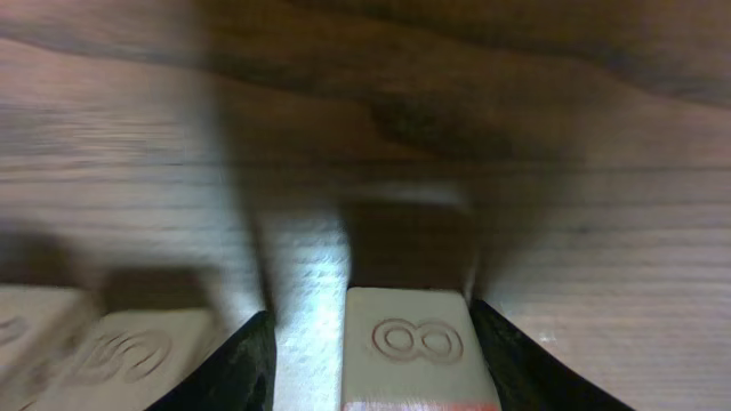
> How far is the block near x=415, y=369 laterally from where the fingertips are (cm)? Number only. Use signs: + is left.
-1.1
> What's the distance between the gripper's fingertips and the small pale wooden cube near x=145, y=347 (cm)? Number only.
5.2
